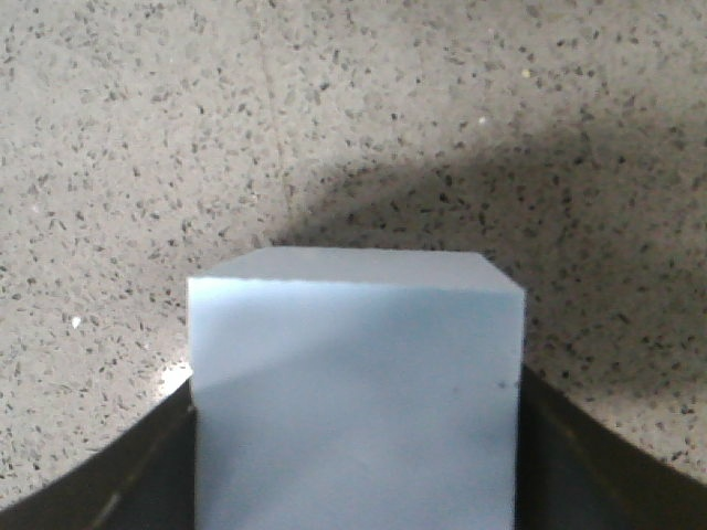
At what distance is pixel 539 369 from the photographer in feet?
0.50

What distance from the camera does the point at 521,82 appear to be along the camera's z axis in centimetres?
14.5

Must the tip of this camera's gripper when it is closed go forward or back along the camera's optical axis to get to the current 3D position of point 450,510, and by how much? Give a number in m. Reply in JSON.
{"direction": "back", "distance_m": 0.020}

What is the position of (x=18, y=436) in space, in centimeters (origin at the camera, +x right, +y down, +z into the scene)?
(-10.5, 5.9, 17.4)

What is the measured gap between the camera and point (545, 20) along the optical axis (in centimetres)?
14.3

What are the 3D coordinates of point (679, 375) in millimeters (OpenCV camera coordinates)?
(89, 33, 148)

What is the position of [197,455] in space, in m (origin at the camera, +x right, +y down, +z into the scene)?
(-0.027, 0.036, 0.096)

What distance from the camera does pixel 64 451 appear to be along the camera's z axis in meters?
0.17

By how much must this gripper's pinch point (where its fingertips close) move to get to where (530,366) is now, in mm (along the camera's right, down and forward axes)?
(48, 0, 36)

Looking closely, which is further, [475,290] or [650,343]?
[650,343]

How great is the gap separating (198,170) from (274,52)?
4.0cm

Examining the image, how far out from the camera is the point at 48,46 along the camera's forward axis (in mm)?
160

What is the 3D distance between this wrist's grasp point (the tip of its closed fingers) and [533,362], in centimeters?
6.0

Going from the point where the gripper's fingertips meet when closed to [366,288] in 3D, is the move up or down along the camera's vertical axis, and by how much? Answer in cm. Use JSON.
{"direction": "up", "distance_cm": 2.6}

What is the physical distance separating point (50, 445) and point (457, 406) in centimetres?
14.2

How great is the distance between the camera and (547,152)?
0.480 ft

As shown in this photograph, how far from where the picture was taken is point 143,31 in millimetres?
156

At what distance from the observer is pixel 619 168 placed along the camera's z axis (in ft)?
0.47

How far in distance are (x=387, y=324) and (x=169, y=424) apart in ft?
0.13

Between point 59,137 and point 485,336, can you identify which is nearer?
point 485,336

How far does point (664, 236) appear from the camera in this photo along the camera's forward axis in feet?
0.48

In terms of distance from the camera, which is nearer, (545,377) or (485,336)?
(485,336)

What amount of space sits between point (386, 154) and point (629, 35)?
2.70 inches

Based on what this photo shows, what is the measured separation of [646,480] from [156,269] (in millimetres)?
136
